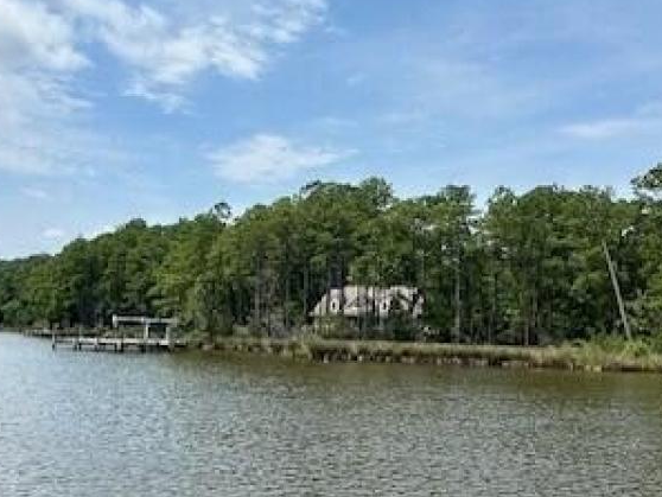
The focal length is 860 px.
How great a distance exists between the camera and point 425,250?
232 ft

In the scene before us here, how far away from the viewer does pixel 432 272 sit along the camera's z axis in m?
71.7

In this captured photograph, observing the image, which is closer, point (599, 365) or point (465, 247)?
point (599, 365)

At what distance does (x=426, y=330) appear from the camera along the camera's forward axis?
72515 mm

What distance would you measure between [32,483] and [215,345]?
2423 inches

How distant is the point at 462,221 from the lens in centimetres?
6892

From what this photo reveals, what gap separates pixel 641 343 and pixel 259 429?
1407 inches

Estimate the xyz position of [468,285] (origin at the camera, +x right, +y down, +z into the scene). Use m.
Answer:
(11.77, 3.20, 72.58)

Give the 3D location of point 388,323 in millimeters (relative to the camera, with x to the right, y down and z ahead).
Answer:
(5124, 6607, 74710)

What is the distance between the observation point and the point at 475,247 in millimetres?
69353

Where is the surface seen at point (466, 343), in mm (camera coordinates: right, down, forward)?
(11213, 7841, 69556)

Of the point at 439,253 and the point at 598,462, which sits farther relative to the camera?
the point at 439,253

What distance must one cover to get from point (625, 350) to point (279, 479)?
1567 inches

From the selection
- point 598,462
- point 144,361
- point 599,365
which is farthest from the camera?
point 144,361

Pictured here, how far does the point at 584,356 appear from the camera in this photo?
51.7 m

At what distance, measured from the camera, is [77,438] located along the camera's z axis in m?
23.0

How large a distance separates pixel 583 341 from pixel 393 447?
1733 inches

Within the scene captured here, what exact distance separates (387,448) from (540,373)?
3043cm

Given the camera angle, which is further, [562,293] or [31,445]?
[562,293]

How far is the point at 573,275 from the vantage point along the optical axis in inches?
2623

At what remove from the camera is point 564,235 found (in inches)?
2576

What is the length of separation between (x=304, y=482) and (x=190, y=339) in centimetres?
6460

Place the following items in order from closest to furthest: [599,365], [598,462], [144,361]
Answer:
[598,462]
[599,365]
[144,361]
